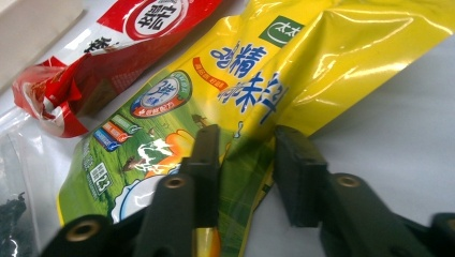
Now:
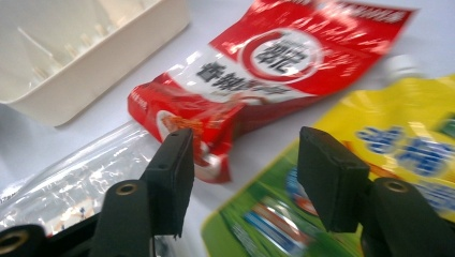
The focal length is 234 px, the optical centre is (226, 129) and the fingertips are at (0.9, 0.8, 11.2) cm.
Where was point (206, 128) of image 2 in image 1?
[49, 84]
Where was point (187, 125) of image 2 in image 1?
[38, 87]
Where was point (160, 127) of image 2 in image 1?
[28, 101]
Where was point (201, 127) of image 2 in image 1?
[45, 85]
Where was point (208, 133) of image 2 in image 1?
[50, 87]
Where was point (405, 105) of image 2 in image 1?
[249, 20]
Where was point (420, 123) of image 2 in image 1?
[254, 32]
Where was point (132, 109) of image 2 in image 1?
[15, 97]
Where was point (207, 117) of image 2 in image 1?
[55, 75]
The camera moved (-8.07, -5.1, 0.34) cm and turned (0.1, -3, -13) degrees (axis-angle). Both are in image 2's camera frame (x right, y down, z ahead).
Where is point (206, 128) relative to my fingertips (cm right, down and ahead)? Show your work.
Same point in image 1: (49, 84)
Lens distortion: small
Without the rotation = (49, 84) rotated by (-0.1, 3, 13) degrees = (81, 50)
Shift in x = 81 - 206 = -125 px
Pixels from centre = 81 - 226 = -145 px
Depth = (focal length · move right - pixels from centre · move ahead) / shift = (234 · (-8.07) - (-145) · 0.34) / (-125) = (-1888.38 - (-49.3)) / (-125) = -1839.08 / (-125) = 14.7 cm
Right of the camera = (x - centre x) · depth / focal length = (206 - 226) · 14.7 / 234 = -1.3 cm
Down from the camera = (y - centre y) · depth / focal length = (128 - 129) · 14.7 / 234 = -0.1 cm
Offset = (right, down, depth) - fingertips = (-1.3, -0.1, 14.7) - (0.9, 0.8, 11.2) = (-2.2, -0.9, 3.5) cm
Between the fingers? no
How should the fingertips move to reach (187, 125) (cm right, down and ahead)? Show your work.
Same point in image 1: (38, 87)
Lens distortion: small
Without the rotation = (38, 87) rotated by (-0.1, 3, 13) degrees = (71, 51)
Shift in x = 71 - 187 = -116 px
Pixels from centre = 71 - 226 = -155 px
Depth = (focal length · move right - pixels from centre · move ahead) / shift = (234 · (-8.07) - (-155) · 0.34) / (-116) = (-1888.38 - (-52.7)) / (-116) = -1835.68 / (-116) = 15.8 cm
Right of the camera = (x - centre x) · depth / focal length = (187 - 226) · 15.8 / 234 = -2.6 cm
Down from the camera = (y - centre y) · depth / focal length = (125 - 129) · 15.8 / 234 = -0.3 cm
Offset = (right, down, depth) - fingertips = (-2.6, -0.3, 15.8) - (0.9, 0.8, 11.2) = (-3.5, -1.1, 4.6) cm
Between the fingers? no
